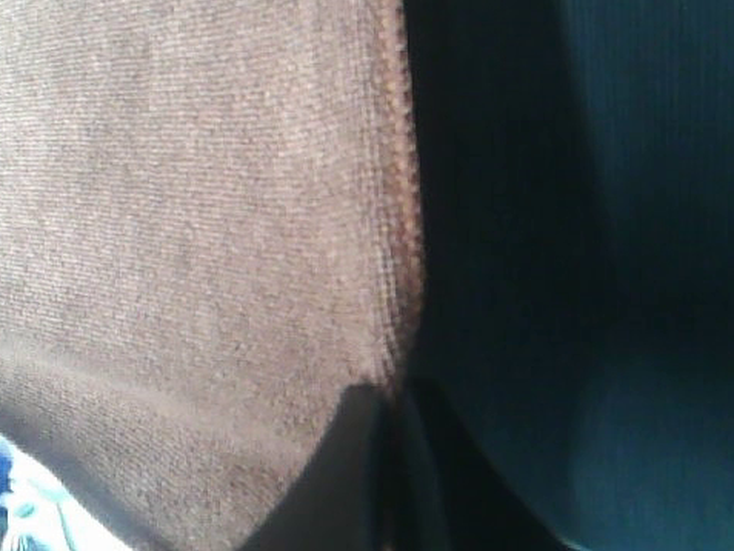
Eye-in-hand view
1. How much farther from the viewer is pixel (702, 148) than pixel (519, 504) (mm)? Reply in plain English.
Relative to pixel (519, 504), pixel (702, 148) is further back by 27 mm.
2. please estimate depth for pixel (334, 444)
In mm, please. Reply in plain English.
From the lens, pixel (334, 444) is about 97 mm away.
3. distance from camera to pixel (645, 279) (mm)? Reply in plain English.
Pixel (645, 279) sits 123 mm from the camera.
4. Tell me the distance from the viewpoint to pixel (682, 399). In mm, please. Reply in plain English.
The range from the camera to pixel (682, 399) is 128 mm.
5. how far away is pixel (677, 307) from the camera in this shot
In mm, please. Reply in plain English.
The photo places pixel (677, 307) at a depth of 122 mm.
